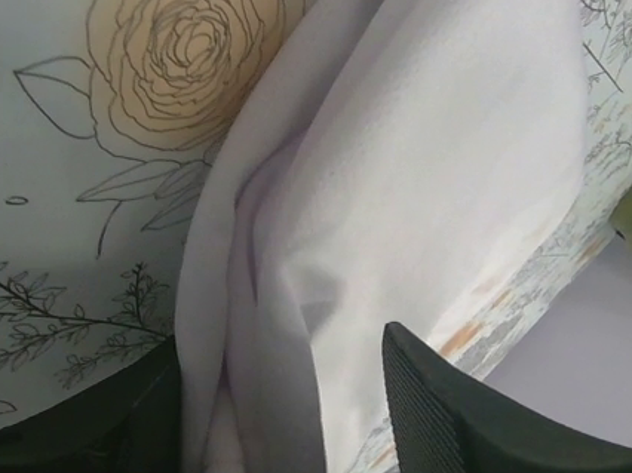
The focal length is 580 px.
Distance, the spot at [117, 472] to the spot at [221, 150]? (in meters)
The distance is about 0.060 metres.

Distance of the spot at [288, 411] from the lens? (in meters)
Roughly 0.114 metres from the viewpoint.

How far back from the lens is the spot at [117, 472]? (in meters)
Roughly 0.070 metres.

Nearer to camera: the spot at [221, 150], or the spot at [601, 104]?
Going with the spot at [221, 150].

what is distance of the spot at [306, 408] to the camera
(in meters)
It's 0.113 metres away.

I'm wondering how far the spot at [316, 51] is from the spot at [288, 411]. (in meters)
Roughly 0.069 metres in a straight line.

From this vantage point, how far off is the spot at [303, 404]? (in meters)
0.114 metres, roughly.

